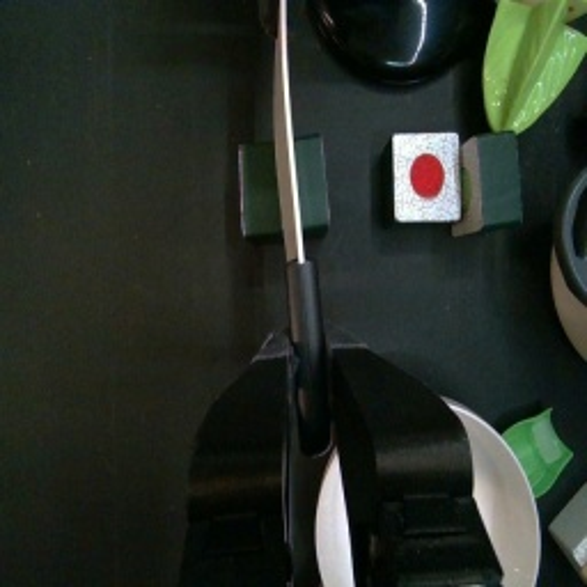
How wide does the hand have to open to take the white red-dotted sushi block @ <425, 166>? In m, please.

0.039 m

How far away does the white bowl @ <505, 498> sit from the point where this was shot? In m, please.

0.221 m

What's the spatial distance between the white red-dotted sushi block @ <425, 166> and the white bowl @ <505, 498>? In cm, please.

16.2 cm

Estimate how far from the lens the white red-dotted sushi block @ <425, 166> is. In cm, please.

21.3 cm

